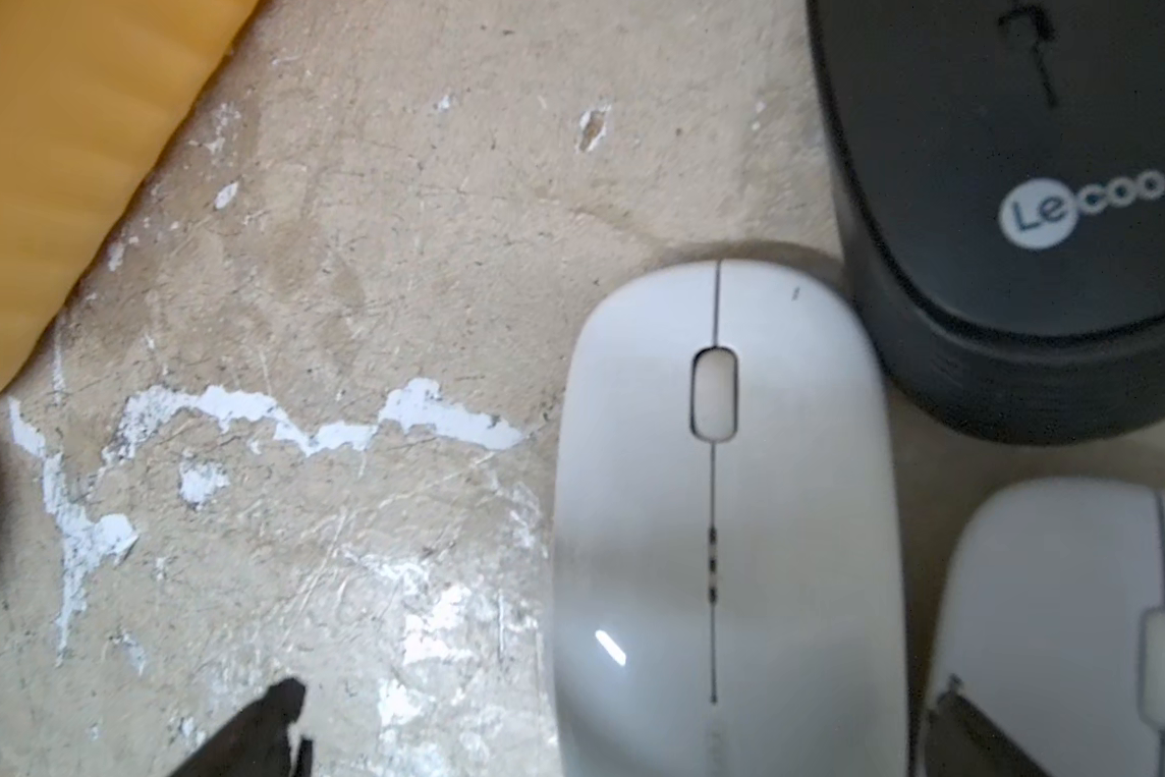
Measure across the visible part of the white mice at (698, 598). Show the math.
Physical size ≈ 5.7 cm
Edges: (553, 605), (901, 590)
Size in pixels = √((901 − 553)² + (605 − 590)²) = 348 px
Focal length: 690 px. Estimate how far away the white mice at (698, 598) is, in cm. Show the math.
Distance from the camera = focal length × physical size / size in pixels = 690 × 5.7 / 348 = 11.3 cm
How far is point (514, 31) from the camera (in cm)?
15.9
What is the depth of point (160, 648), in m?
0.18
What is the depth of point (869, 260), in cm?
11.4
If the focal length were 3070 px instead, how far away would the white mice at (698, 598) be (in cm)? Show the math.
Distance from the camera = focal length × physical size / size in pixels = 3070 × 5.7 / 348 = 50.3 cm
